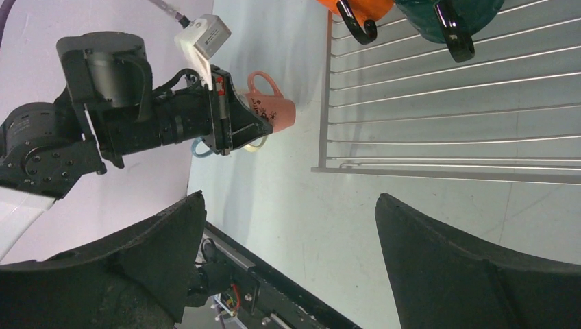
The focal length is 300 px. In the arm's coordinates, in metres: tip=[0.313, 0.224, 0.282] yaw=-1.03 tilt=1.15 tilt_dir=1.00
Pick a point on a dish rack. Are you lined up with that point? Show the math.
Dish rack: at (428, 116)
Where the gripper would land if it went straight down: (454, 190)
Error right in the picture: about -0.025 m
Error up in the picture: about 0.090 m
Picture right, in the arm's axes = (cos(yaw), sin(yaw)) = (cos(-1.03), sin(-1.03)) = (0.515, -0.857)
Picture up, in the arm's axes = (-sin(yaw), cos(yaw)) = (0.857, 0.515)
Move = error right * picture right + error up * picture up = -0.025 * (0.515, -0.857) + 0.090 * (0.857, 0.515) = (0.064, 0.068) m
Goal = tip + move = (0.313, 0.224) + (0.064, 0.068) = (0.377, 0.292) m
Distance to move = sqrt(0.064^2 + 0.068^2) = 0.093 m
Lined up (within 0.02 m)? 0.093 >= 0.02, so no
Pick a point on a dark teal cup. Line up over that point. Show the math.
Dark teal cup: at (447, 20)
Where the gripper would land if it went straight down: (454, 190)
Error right in the picture: about 0.032 m (as if seen from straight overhead; perspective puts the point's pixel left of the landing spot)
Error up in the picture: about 0.145 m
Picture right, in the arm's axes = (cos(yaw), sin(yaw)) = (cos(-1.03), sin(-1.03)) = (0.515, -0.857)
Picture up, in the arm's axes = (-sin(yaw), cos(yaw)) = (0.857, 0.515)
Move = error right * picture right + error up * picture up = 0.032 * (0.515, -0.857) + 0.145 * (0.857, 0.515) = (0.141, 0.047) m
Goal = tip + move = (0.313, 0.224) + (0.141, 0.047) = (0.454, 0.271) m
Distance to move = sqrt(0.141^2 + 0.047^2) = 0.149 m
Lined up before the move (within 0.02 m)? 0.149 >= 0.02, so no
